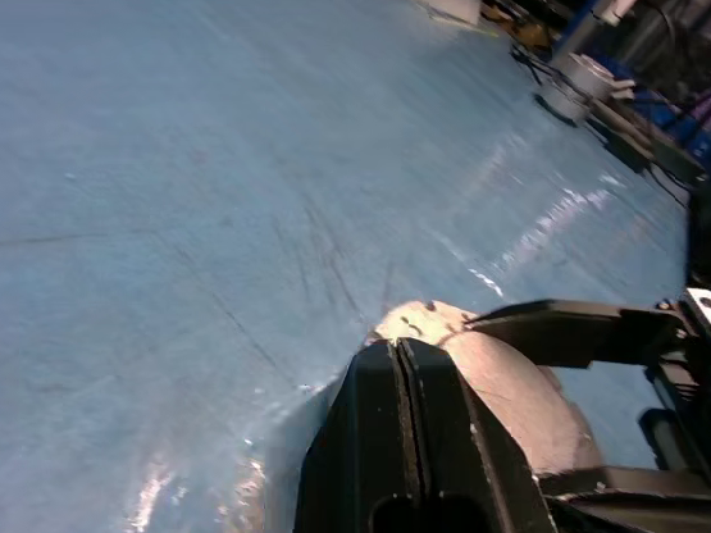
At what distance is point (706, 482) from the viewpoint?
0.133 m

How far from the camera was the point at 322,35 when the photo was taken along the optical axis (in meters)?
0.468

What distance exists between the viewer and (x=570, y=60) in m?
0.753

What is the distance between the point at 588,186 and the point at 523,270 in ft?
1.017

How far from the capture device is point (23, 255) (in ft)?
0.521

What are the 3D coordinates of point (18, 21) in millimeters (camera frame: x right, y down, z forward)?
(-167, -122, 249)

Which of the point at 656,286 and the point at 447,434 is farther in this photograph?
the point at 656,286

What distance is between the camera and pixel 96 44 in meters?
0.271

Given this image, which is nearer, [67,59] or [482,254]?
[67,59]

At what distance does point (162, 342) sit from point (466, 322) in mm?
104

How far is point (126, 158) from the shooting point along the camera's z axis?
217mm

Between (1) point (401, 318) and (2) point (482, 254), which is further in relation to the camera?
(2) point (482, 254)

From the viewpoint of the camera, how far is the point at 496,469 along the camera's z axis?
0.065m

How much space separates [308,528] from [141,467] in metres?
0.090

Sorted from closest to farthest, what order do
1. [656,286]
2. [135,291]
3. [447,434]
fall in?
[447,434] → [135,291] → [656,286]

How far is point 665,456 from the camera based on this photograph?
15.6 cm

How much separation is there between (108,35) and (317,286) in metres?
0.194

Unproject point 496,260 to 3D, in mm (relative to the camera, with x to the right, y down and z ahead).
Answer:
(92, -3, 332)

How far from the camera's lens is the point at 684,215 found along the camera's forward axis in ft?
2.501

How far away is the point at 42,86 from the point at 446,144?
307 millimetres

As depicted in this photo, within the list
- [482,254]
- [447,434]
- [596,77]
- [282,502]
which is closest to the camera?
[447,434]

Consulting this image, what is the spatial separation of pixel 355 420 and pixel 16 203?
0.529 ft

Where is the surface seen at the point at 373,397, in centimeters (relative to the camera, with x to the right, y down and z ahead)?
(0.3, 2.0, 7.5)
